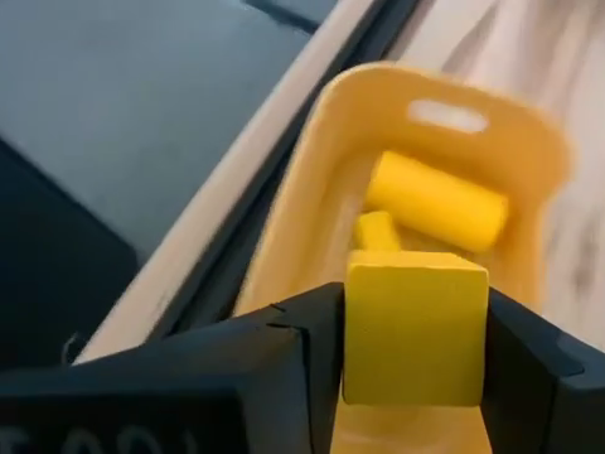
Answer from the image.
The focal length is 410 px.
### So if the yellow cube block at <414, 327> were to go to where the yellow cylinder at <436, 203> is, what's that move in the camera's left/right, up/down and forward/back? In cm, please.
right: 2.1, up: 3.2 and forward: 9.4

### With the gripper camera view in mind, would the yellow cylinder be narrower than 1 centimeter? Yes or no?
No

